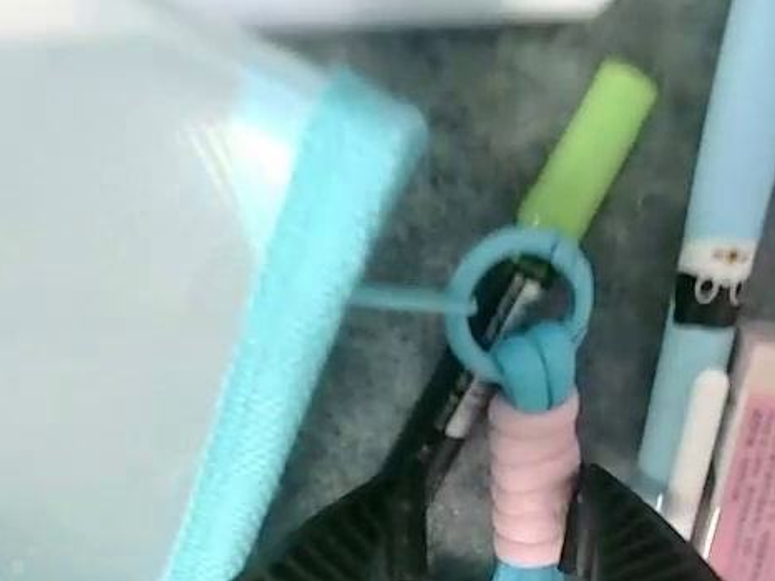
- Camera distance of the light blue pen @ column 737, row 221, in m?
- The distance from the camera to the light blue pen @ column 737, row 221 is 0.114m.
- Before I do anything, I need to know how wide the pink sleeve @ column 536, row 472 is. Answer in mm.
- To grasp the pink sleeve @ column 536, row 472, the gripper must open about 14mm.
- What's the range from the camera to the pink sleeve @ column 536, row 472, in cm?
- Looking through the camera, the pink sleeve @ column 536, row 472 is about 12.1cm away.
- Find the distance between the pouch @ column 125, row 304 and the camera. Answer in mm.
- The range from the camera to the pouch @ column 125, row 304 is 125mm.
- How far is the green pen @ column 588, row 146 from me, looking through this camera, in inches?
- The green pen @ column 588, row 146 appears at a camera distance of 4.5in.
